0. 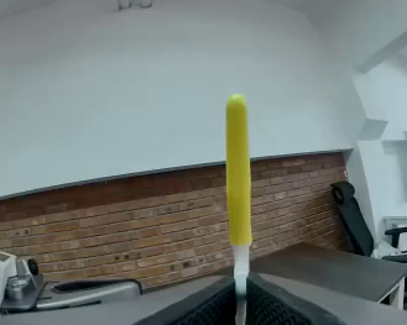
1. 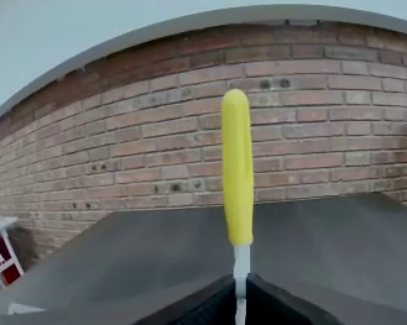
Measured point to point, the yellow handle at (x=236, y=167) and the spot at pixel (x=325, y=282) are 325 mm apart.
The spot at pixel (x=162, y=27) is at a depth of 580 mm.
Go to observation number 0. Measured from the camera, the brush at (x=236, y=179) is 100 mm away.
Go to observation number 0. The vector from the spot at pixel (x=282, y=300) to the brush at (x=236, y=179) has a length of 65 mm.
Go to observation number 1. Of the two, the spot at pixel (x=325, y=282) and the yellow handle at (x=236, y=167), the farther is the spot at pixel (x=325, y=282).
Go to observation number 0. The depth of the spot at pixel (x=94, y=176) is 987 mm.
